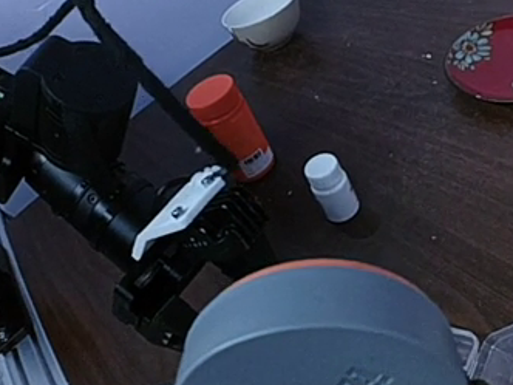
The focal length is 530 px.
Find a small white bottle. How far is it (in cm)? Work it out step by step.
Pixel: (332, 190)
Edge pixels: (315, 197), (348, 177)
Apparent span = sqrt((348 - 315)**2 + (197 - 177)**2) = 39 px
Real span ~ 3.3 cm
Depth = focal length * real span / apparent span = 530 * 3.3 / 39 = 44.8 cm
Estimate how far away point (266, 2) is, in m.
0.787
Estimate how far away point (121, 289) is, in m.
0.283
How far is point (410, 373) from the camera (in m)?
0.072
